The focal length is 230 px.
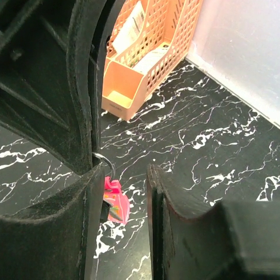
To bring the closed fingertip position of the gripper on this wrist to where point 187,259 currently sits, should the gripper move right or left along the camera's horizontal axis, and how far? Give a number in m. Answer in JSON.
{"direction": "right", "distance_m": 0.021}

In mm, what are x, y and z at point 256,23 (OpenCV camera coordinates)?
(250, -251, 492)

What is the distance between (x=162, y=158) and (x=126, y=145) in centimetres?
7.9

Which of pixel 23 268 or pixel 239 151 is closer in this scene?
pixel 23 268

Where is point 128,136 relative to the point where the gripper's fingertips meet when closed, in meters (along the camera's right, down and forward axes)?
(-0.014, -0.025, 0.335)

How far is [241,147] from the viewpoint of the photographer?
48.9 centimetres

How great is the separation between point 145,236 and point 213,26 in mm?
513

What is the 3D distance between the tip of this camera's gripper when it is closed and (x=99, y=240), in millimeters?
263

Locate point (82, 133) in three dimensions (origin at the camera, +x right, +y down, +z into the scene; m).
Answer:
(-0.032, -0.003, 0.128)

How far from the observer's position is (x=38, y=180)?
1.358ft

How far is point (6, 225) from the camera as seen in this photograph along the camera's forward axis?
38 millimetres

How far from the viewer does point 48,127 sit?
0.430 ft

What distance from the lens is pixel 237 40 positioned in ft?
1.78

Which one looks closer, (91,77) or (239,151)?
(91,77)

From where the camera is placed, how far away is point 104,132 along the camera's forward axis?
1.592ft

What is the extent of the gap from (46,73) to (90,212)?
0.07m

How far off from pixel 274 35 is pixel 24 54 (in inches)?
20.81

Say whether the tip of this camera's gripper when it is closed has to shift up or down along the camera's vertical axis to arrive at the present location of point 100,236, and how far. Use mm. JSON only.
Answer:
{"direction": "down", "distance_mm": 138}

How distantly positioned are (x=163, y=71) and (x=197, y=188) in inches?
11.55

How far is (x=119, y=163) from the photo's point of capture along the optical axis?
1.464 ft

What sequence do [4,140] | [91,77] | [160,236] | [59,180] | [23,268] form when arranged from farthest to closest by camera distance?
1. [4,140]
2. [59,180]
3. [91,77]
4. [160,236]
5. [23,268]

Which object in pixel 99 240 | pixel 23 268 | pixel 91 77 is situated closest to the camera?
pixel 23 268

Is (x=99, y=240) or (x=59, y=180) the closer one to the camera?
(x=99, y=240)

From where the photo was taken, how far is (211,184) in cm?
43.4

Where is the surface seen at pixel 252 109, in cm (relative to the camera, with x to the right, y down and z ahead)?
(27.2, -7.4, 55.6)

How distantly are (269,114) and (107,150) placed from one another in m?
0.39

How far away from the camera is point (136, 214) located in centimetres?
39.2
